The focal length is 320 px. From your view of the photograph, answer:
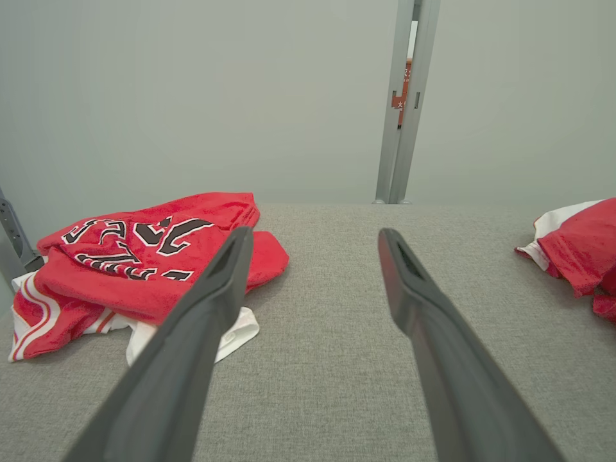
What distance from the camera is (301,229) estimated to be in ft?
1.314

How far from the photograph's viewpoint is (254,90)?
66.7 cm

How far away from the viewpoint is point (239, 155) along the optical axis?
73.7 centimetres

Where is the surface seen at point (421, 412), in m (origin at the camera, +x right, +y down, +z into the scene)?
(0.075, 0.120, 0.208)

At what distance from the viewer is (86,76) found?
643 mm

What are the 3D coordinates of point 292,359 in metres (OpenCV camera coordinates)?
(-0.012, 0.097, 0.240)

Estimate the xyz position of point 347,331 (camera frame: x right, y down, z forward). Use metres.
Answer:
(0.032, 0.082, 0.260)

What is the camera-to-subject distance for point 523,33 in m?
0.613

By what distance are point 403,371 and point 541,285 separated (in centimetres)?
18.6

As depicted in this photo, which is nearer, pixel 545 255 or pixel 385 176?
pixel 545 255

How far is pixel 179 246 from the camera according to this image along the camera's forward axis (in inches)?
12.64

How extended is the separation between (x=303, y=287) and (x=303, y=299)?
1.5cm

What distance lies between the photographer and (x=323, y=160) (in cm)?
74.6

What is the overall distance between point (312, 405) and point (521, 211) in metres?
0.446

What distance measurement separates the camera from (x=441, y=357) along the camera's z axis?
0.067 m

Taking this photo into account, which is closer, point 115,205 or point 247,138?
point 247,138

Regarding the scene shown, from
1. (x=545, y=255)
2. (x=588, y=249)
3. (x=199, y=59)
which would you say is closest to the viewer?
(x=588, y=249)

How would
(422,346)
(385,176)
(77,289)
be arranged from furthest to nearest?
(385,176), (77,289), (422,346)

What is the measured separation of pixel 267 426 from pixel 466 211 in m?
0.399

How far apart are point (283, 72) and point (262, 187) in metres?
0.269

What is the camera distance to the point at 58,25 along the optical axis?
593 millimetres

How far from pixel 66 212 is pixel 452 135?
99.1 centimetres

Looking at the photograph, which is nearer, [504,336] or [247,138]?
[504,336]
